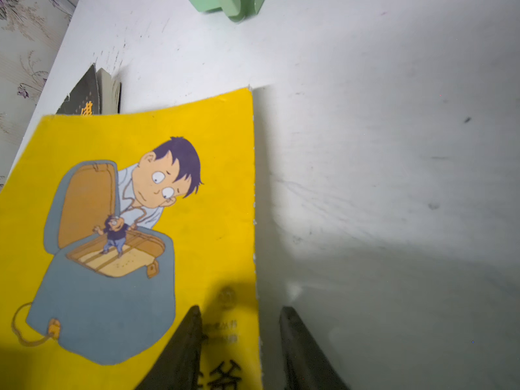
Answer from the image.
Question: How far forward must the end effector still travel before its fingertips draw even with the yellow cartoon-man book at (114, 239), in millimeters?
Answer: 50

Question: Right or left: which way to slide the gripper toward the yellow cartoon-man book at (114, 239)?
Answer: left

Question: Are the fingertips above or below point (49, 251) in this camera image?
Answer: below

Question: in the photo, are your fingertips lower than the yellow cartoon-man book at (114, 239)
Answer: yes

